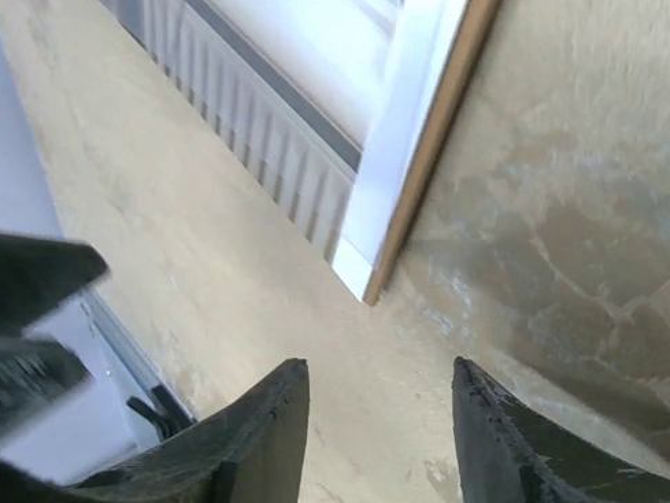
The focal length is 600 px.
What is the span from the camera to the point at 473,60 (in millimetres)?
124

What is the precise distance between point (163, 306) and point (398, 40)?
1.032 ft

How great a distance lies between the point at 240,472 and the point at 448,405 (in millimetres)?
113

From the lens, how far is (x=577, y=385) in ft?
0.440

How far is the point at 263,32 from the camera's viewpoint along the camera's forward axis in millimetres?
181

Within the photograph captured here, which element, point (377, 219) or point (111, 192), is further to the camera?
point (111, 192)

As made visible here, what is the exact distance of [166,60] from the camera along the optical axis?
24.6 cm

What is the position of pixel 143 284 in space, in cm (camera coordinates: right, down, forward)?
(-13.5, 2.4, 43.4)

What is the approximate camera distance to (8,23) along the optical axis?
0.468 meters

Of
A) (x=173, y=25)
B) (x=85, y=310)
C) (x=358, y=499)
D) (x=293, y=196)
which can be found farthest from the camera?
(x=85, y=310)

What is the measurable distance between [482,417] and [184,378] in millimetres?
377

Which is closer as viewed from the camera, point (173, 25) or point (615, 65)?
point (615, 65)

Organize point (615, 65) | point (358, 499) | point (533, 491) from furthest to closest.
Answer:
point (358, 499) → point (615, 65) → point (533, 491)

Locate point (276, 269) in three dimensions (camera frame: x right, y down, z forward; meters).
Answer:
(-0.023, 0.007, 0.243)

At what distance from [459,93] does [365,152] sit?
3.8 centimetres

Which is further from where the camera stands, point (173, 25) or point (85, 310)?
point (85, 310)

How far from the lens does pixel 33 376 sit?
0.144m

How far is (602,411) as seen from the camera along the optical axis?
131mm

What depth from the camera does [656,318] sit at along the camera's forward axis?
0.364 ft

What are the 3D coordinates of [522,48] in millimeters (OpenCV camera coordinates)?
(37, -40, 115)

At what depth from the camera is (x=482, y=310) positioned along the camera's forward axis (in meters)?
0.152

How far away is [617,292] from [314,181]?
0.330 feet

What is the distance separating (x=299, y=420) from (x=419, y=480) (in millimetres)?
105
